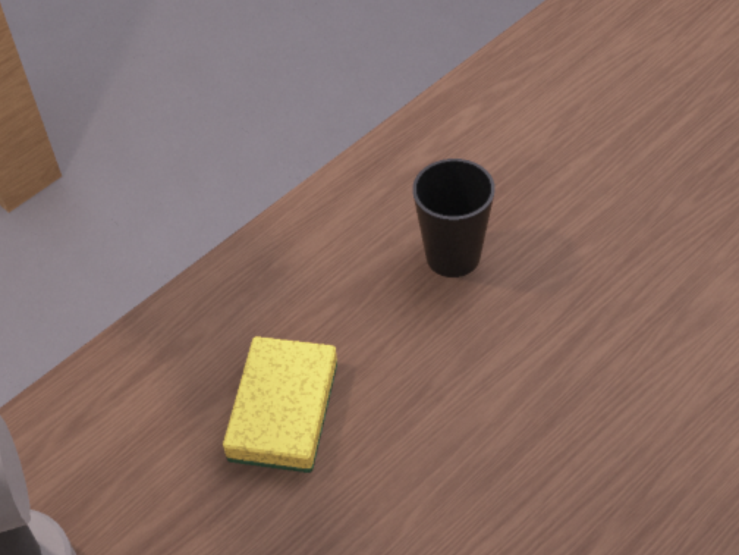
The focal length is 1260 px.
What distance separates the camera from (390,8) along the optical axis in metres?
2.48

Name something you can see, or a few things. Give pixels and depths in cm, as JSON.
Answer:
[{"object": "cup", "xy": [452, 197], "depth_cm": 111.9}, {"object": "sponge", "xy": [280, 404], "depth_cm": 102.0}]

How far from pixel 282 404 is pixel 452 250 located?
0.20m

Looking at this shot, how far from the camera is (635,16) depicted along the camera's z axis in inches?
52.27

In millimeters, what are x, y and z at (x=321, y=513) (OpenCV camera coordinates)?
(-38, 186, 985)

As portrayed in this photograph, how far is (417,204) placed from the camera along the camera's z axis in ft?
3.49

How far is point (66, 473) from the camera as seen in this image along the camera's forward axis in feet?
3.34

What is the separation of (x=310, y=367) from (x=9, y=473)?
0.974 ft

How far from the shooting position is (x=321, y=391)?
3.366 ft

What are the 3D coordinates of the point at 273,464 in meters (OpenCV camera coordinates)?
(-0.078, 0.151, 1.008)

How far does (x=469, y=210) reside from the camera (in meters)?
1.12

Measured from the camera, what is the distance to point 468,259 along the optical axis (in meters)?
1.11

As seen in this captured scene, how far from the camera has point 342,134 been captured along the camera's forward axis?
2.27 metres
